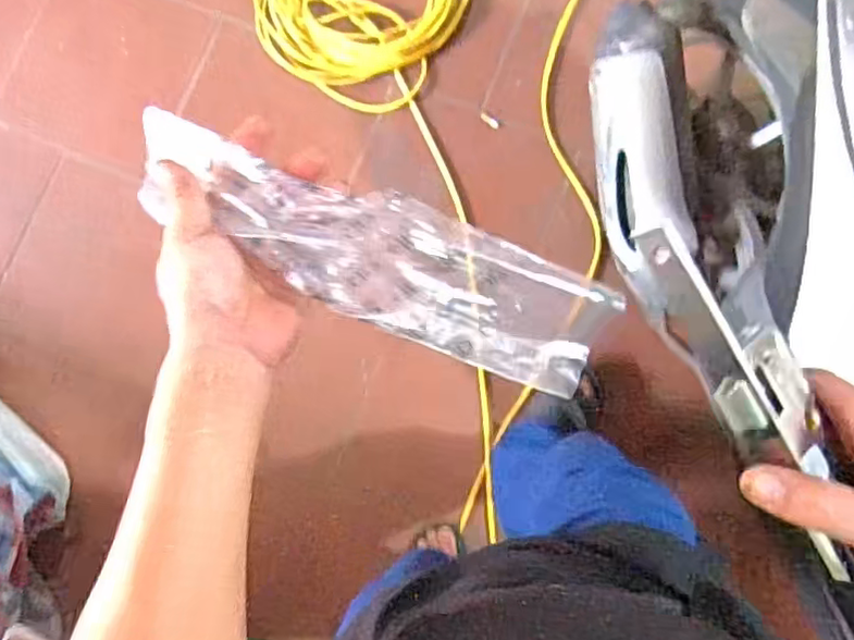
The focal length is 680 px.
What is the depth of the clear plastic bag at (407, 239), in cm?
39.8
